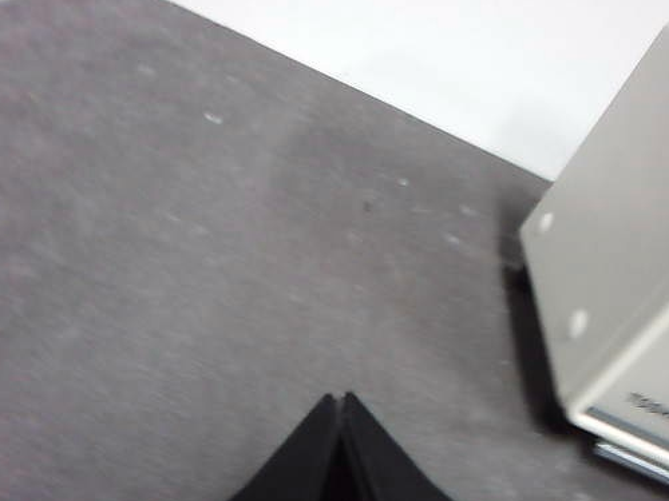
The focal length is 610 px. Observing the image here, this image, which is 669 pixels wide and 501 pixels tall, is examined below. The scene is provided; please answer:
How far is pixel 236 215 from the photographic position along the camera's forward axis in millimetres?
393

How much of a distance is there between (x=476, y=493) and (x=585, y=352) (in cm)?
9.4

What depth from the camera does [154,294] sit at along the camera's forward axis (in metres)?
0.304

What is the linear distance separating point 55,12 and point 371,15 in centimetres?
31.7

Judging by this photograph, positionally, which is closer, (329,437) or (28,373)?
(329,437)

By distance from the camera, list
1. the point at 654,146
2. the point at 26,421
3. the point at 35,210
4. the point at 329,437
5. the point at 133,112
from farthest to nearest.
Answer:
the point at 133,112
the point at 654,146
the point at 35,210
the point at 26,421
the point at 329,437

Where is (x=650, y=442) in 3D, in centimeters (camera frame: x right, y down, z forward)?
(16.6, 10.1, 31.7)

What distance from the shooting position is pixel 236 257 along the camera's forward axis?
1.170ft

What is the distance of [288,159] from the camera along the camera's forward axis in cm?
49.2

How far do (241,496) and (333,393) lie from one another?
21.9 centimetres

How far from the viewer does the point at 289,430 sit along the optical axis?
270 millimetres

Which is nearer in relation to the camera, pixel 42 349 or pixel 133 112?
pixel 42 349

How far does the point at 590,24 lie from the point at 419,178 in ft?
0.856

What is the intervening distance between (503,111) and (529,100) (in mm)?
29

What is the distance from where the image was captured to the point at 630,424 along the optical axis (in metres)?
0.312

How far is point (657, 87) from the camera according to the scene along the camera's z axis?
1.205 feet

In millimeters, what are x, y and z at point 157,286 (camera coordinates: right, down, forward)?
(-90, 18, 309)

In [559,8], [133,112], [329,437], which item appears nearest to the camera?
[329,437]

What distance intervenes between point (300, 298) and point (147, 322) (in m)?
0.093

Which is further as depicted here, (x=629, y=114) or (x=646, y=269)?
(x=629, y=114)

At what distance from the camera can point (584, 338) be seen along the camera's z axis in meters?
0.324

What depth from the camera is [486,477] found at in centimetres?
29.6

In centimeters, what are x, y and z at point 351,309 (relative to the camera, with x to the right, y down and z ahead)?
(1.0, 3.5, 36.2)
